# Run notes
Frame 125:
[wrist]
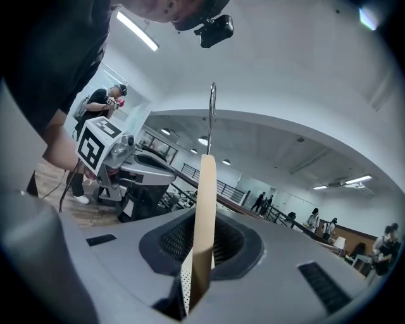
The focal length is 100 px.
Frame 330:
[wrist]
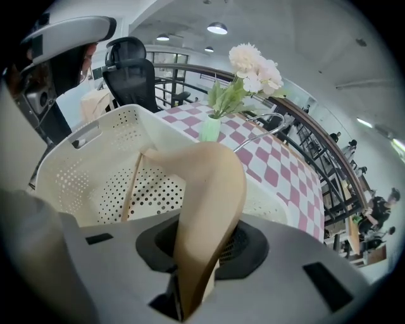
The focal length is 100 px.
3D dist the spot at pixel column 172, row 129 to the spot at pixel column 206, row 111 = 47 cm
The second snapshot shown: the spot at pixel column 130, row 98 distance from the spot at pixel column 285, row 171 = 106 cm
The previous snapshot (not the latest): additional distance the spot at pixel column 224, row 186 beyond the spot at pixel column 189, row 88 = 378 cm
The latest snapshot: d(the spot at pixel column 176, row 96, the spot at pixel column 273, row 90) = 80 cm
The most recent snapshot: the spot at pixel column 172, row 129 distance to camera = 14 cm
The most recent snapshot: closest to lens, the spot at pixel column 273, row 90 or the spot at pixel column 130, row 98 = the spot at pixel column 273, row 90
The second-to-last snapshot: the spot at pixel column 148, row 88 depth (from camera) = 231 cm
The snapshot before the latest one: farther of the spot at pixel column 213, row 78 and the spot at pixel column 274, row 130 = the spot at pixel column 274, row 130
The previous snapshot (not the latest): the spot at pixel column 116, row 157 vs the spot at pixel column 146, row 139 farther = the spot at pixel column 146, row 139
